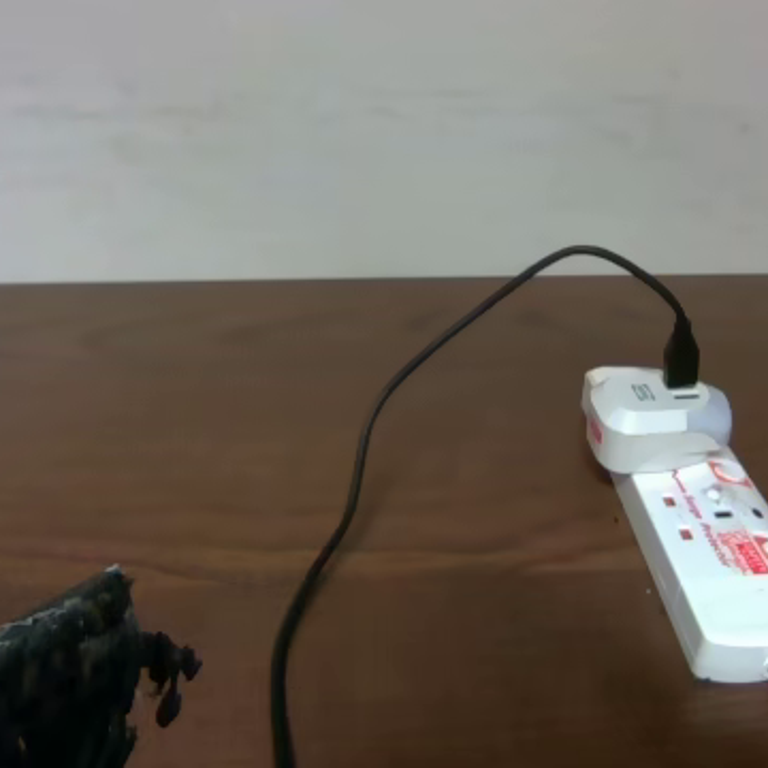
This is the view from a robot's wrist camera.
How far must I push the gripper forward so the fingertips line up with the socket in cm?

17.7 cm.

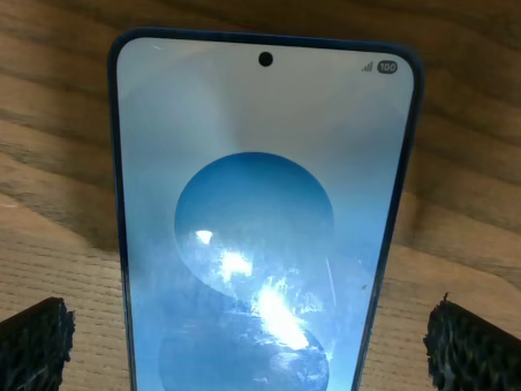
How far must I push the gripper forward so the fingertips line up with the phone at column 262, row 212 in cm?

1.8 cm.

